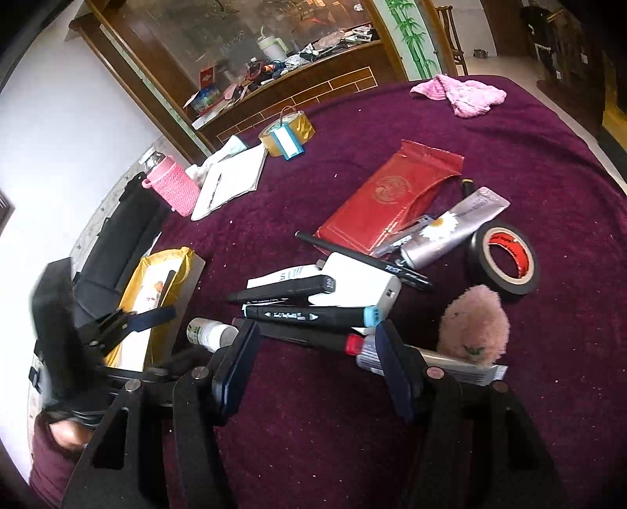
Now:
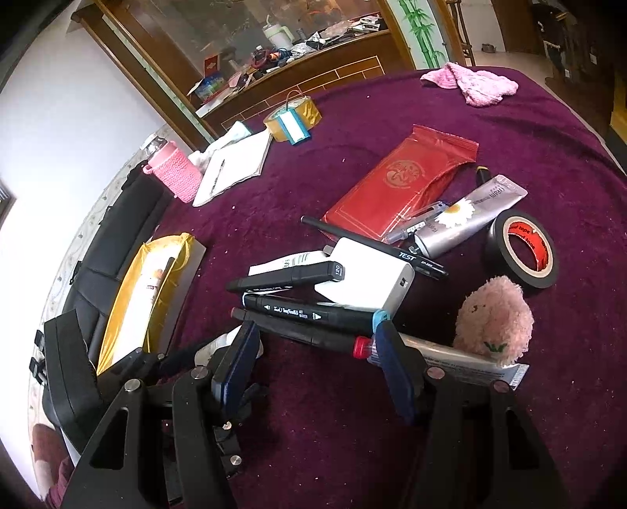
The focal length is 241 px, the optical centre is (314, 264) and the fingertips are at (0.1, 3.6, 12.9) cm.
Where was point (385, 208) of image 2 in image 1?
[373, 223]
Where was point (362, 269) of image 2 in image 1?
[352, 282]
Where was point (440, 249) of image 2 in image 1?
[424, 261]
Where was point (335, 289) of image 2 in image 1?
[327, 299]
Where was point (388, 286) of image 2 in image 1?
[376, 297]
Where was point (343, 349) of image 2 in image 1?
[338, 355]
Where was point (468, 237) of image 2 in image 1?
[451, 248]
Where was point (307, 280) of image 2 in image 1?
[302, 292]
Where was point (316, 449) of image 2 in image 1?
[313, 449]
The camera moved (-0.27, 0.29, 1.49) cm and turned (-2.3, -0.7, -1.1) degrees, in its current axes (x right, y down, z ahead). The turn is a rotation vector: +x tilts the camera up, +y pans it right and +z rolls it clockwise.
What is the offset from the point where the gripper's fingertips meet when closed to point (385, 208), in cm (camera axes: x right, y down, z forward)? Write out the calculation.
In image 1: (373, 223)
Lens distortion: small
With the camera's turn undone = (373, 223) rotated by (2.3, 0.7, 1.1) degrees = (377, 214)
Disparity in x = 377 - 385 = -8 px, too small to triangulate
Depth ≈ 18.9 cm
Right of the camera ≈ 5.8 cm
Down from the camera ≈ -4.7 cm
From the fingertips = (right, down, depth) - fingertips = (5.8, -4.7, 18.9) - (0.1, 3.6, 12.9) = (5.7, -8.3, 6.0) cm
Is that point where the fingertips would close? no
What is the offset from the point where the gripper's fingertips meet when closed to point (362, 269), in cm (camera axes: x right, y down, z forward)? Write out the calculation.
In image 1: (352, 282)
Lens distortion: small
With the camera's turn undone = (352, 282) rotated by (2.3, 0.7, 1.1) degrees = (355, 273)
Disparity in x = 355 - 362 = -7 px, too small to triangulate
Depth ≈ 15.6 cm
Right of the camera = (x - centre x) * depth / focal length = (362 - 314) * 15.6 / 241 = 3.1 cm
Down from the camera = (y - centre y) * depth / focal length = (269 - 264) * 15.6 / 241 = 0.3 cm
From the fingertips = (right, down, depth) - fingertips = (3.1, 0.3, 15.6) - (0.1, 3.6, 12.9) = (3.0, -3.3, 2.7) cm
Is that point where the fingertips would close? no
